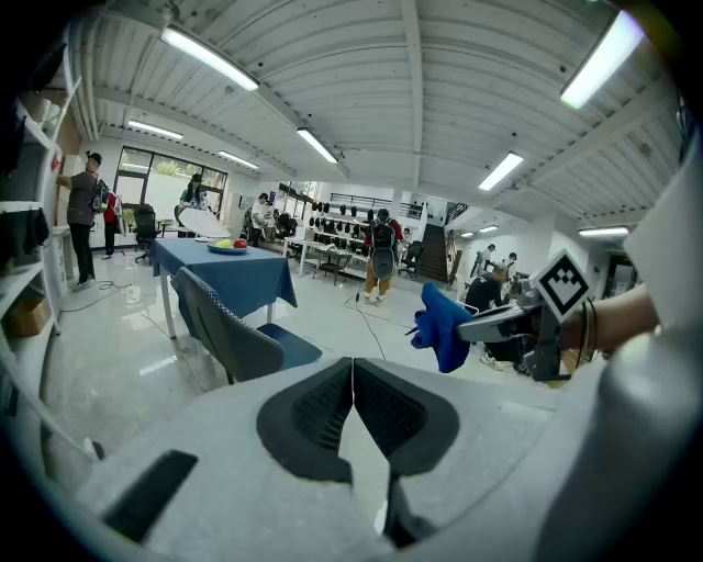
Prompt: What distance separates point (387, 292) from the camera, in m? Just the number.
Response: 3.63

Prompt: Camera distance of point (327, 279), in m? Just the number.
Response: 3.66

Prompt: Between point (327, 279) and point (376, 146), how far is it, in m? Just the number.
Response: 2.96

